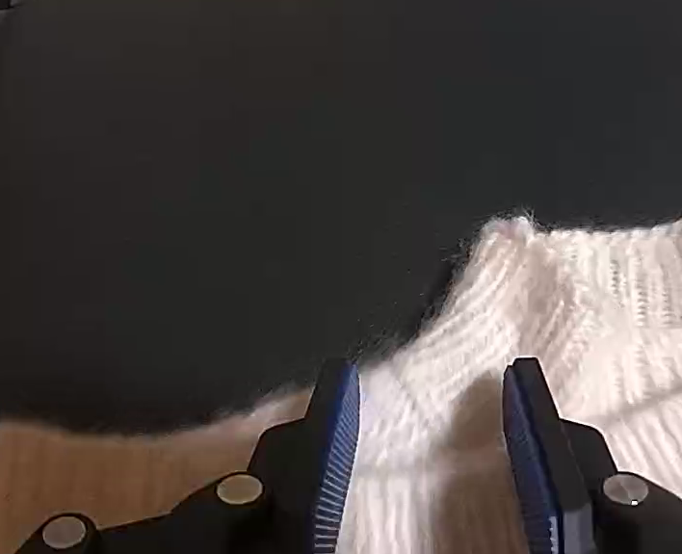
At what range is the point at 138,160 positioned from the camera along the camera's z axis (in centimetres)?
20.7

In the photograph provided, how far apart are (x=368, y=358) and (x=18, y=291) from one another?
125 mm

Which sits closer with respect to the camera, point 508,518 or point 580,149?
point 508,518

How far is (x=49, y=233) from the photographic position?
0.196m

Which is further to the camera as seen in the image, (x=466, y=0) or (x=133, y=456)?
(x=466, y=0)

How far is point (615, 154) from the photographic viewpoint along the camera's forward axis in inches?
7.19

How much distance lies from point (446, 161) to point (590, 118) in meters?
0.057

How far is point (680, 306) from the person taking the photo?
0.140 metres

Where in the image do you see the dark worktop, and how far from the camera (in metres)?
(340, 86), 0.212 metres

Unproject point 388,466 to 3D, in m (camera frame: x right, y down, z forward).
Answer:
(0.010, 0.043, 0.129)

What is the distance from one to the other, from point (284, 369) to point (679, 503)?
0.111 meters

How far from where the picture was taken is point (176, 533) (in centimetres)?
7.3

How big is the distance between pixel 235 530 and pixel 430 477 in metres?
0.062

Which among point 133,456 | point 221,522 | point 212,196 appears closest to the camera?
point 221,522

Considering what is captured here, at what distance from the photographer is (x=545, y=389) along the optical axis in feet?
0.338

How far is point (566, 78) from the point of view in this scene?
20.2 centimetres

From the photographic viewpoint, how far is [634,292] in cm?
14.5

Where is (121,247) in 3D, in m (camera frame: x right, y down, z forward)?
(-0.074, -0.009, 0.188)
